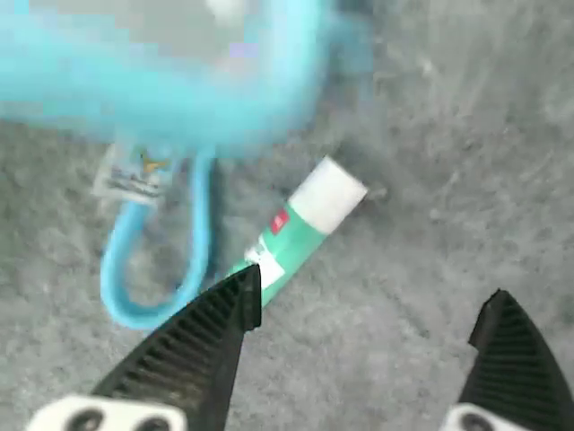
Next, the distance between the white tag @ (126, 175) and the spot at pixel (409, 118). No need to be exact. 110 mm
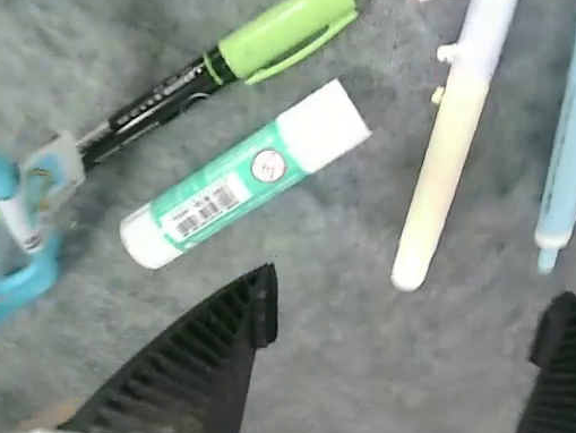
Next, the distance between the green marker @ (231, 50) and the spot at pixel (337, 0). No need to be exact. 33 mm
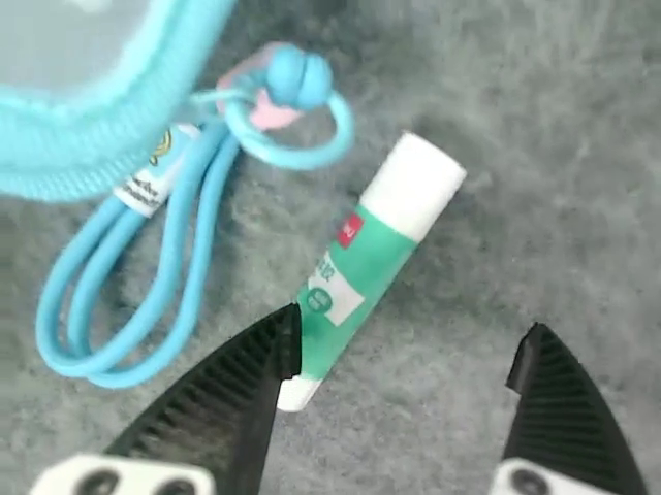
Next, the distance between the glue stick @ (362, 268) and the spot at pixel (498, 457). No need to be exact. 83 mm
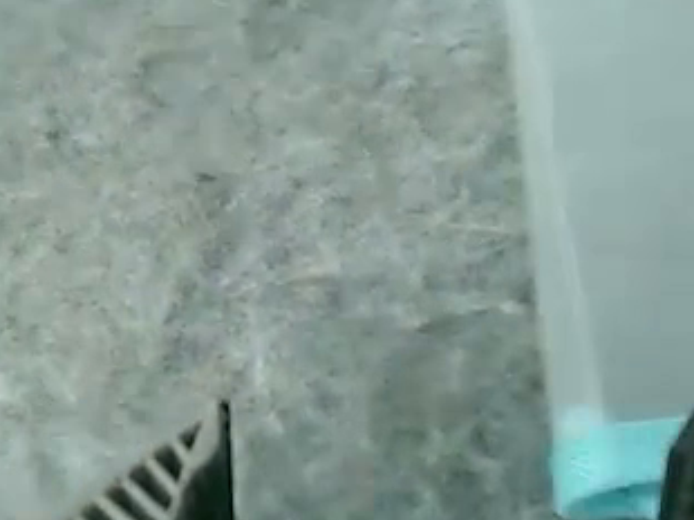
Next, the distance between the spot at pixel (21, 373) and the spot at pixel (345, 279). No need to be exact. 74 mm
